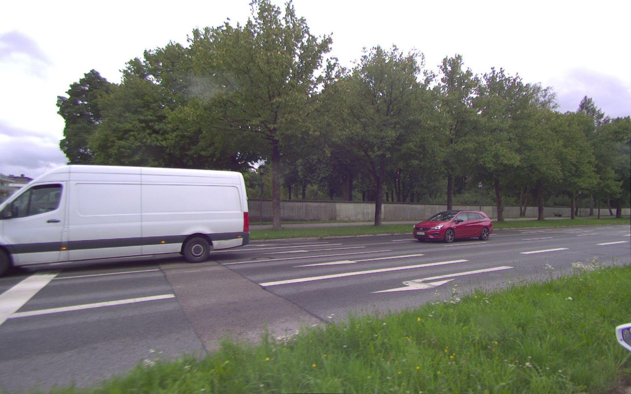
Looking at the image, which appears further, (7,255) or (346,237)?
(346,237)

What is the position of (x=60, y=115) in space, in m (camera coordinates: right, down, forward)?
(-23.23, -7.30, 29.24)

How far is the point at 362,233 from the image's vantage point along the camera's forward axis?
19.0 metres

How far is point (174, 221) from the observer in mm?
8857

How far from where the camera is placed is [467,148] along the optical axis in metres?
24.7

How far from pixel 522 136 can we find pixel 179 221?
101 ft

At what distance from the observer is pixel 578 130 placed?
108ft

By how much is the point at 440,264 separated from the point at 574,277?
11.1 ft

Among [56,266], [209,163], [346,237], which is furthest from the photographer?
[209,163]

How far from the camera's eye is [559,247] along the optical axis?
11.9 meters

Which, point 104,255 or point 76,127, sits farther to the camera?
point 76,127

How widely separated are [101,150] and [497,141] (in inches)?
1229

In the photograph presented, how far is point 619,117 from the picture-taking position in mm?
47495

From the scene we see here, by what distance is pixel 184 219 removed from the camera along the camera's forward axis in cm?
899

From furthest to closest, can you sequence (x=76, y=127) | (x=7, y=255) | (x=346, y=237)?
(x=76, y=127) > (x=346, y=237) > (x=7, y=255)

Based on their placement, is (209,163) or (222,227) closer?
(222,227)

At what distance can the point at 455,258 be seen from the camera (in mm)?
9281

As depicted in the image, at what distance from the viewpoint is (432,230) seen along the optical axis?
1500cm

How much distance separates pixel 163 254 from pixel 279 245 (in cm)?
523

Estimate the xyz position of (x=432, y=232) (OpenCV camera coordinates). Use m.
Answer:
(5.28, 1.50, 14.95)

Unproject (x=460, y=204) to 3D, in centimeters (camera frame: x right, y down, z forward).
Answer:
(2027, 64, 4583)

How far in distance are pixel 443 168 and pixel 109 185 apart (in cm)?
2170

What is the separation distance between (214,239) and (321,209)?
2423cm
